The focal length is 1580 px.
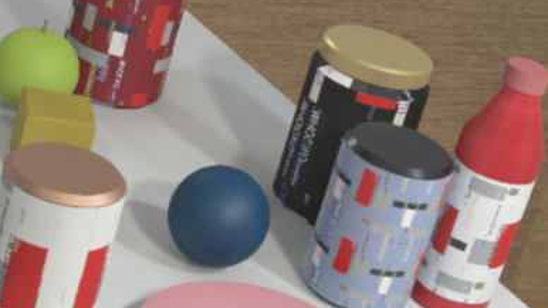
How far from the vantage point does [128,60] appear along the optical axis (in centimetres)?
119.7

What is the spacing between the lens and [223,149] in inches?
47.51

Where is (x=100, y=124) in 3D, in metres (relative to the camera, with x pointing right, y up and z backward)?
(-0.130, 0.022, -1.188)

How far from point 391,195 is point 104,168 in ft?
0.722

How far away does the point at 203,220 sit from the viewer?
39.28 inches

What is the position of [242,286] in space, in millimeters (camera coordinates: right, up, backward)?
(-20, -82, -991)

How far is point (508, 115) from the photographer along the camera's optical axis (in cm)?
101.0

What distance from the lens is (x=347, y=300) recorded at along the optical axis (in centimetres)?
102.4

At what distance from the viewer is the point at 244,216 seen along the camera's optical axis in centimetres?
100.1

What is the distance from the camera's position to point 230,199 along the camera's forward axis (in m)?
1.000

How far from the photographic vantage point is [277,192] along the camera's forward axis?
114.3 cm
